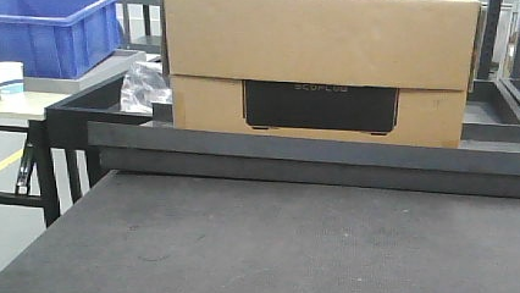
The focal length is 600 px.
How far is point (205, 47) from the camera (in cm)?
91.5
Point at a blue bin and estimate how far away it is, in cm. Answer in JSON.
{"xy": [39, 31], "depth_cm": 153.7}
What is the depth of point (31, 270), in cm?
69.5
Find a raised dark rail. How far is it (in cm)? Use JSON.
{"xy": [414, 167], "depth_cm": 92.8}
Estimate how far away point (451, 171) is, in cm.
92.5
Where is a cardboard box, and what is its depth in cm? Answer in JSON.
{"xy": [317, 61], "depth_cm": 91.4}
